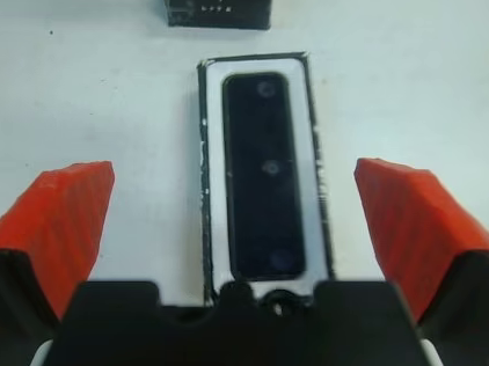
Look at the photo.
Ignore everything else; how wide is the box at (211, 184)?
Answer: 4.6 cm
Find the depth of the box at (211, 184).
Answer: 13.6 cm
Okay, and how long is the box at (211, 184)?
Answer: 9.7 cm
